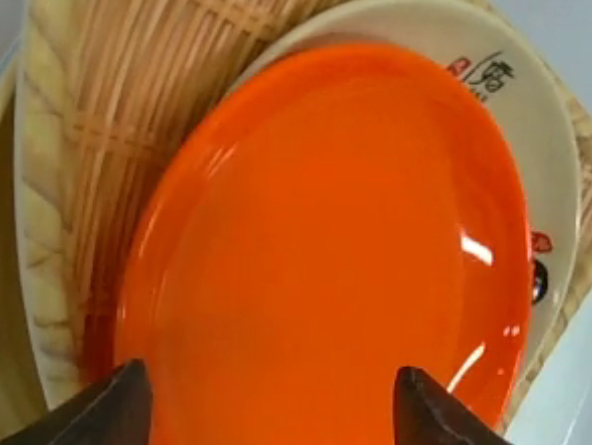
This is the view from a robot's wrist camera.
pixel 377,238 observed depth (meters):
0.219
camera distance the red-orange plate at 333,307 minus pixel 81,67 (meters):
0.053
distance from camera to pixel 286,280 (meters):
0.205
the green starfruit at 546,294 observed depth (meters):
no green starfruit in this image
